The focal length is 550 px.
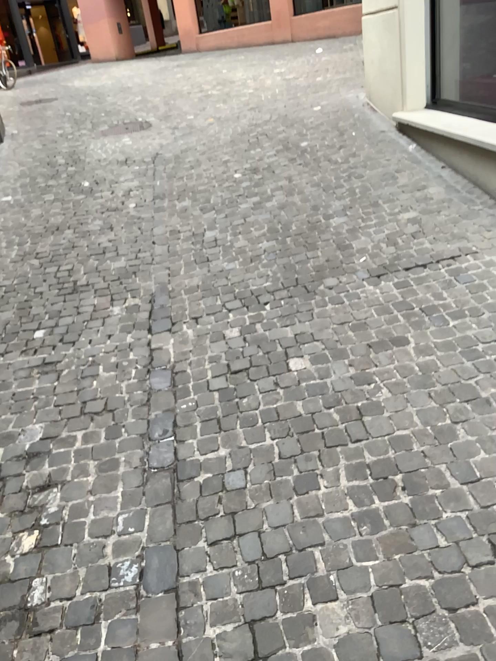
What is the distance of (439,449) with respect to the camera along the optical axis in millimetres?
2037

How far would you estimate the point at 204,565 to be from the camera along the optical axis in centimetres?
180

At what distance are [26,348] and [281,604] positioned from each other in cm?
214

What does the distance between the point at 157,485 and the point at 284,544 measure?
572mm

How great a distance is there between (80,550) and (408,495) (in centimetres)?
114

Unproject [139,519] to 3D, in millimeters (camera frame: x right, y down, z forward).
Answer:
(-388, 709, 2008)

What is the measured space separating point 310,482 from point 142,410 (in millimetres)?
899

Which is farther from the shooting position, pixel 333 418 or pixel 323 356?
pixel 323 356

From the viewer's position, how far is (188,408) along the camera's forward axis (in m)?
2.50

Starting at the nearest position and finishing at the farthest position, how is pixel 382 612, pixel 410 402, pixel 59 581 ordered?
pixel 382 612
pixel 59 581
pixel 410 402

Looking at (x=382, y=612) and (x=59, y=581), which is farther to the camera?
(x=59, y=581)

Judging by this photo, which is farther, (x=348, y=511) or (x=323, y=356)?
(x=323, y=356)

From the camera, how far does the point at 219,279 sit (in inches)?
140

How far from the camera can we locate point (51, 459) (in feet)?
7.68

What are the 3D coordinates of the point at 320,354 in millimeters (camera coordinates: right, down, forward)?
(354, 146, 2666)

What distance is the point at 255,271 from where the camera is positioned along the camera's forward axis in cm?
355

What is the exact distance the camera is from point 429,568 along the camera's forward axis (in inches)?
65.4

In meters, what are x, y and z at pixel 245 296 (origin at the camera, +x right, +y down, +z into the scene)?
(-0.01, -0.16, 3.29)

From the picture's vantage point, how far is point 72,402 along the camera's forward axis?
8.71 ft

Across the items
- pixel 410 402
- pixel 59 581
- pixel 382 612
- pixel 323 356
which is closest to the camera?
pixel 382 612

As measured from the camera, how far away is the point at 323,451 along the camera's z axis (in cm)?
214

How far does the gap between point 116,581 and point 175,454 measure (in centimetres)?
58

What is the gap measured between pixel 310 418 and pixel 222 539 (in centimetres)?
65
